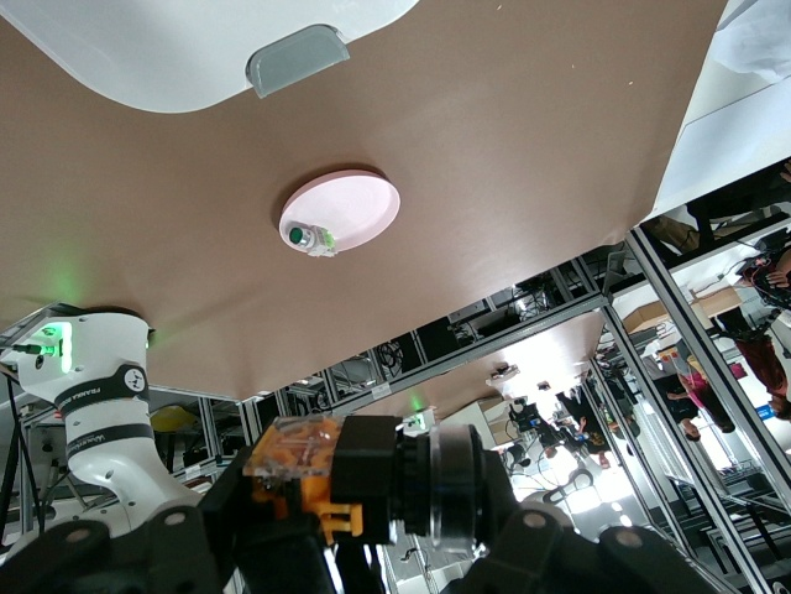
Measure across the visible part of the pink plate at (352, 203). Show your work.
Real span ≈ 17.7 cm
Opposite edges: (279, 226), (398, 196)
Span in pixels = √((398 - 279)² + (226 - 196)²) = 123 px
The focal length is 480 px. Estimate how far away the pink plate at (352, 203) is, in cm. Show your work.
Distance = focal length × real span / span in pixels = 480 × 17.7 / 123 = 69.1 cm
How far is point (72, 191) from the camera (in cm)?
52.0
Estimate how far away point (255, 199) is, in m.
0.631
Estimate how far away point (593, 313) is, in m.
1.891
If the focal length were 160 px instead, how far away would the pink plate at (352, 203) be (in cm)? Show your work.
Distance = focal length × real span / span in pixels = 160 × 17.7 / 123 = 23.0 cm
